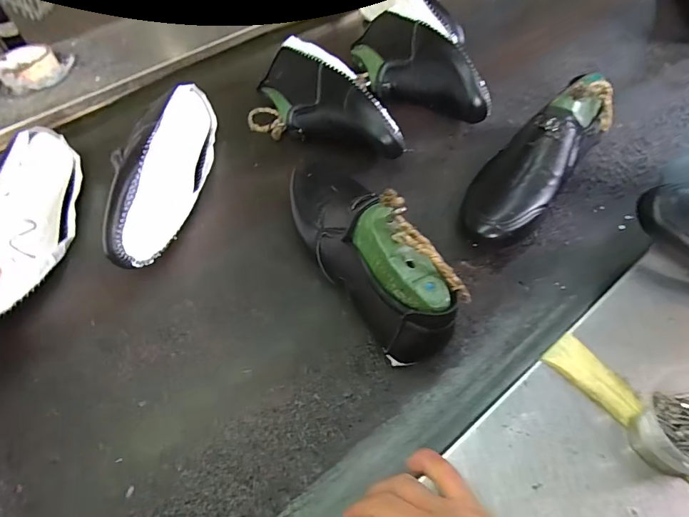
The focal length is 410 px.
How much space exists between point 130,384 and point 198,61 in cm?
56.0

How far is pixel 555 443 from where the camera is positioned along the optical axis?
0.296 meters

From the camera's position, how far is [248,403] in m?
0.366

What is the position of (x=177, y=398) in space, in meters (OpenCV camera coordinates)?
(-0.154, 0.128, 0.376)

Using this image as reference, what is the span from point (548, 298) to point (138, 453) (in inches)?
15.94

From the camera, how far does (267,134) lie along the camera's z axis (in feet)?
1.974

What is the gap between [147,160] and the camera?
44.9cm

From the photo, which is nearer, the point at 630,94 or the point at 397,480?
the point at 397,480

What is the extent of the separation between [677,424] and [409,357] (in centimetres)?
18.9

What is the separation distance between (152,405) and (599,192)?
53.7 centimetres

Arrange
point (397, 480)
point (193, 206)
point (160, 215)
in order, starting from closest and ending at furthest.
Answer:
point (397, 480)
point (160, 215)
point (193, 206)

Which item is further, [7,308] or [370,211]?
[7,308]

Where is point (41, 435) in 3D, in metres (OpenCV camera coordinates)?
(-0.269, 0.157, 0.362)

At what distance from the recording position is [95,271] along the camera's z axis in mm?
473

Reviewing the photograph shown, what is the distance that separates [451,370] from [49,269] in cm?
45.6

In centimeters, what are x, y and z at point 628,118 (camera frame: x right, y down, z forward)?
(39.1, -19.3, 56.4)

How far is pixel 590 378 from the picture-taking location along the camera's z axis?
319mm

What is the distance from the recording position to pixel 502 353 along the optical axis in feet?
1.238

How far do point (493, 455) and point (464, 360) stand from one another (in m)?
0.096

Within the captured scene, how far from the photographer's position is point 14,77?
63.1 cm

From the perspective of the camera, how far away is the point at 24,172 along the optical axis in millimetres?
483

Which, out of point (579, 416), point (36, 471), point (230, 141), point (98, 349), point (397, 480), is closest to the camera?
point (397, 480)

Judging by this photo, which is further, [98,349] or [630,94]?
[630,94]
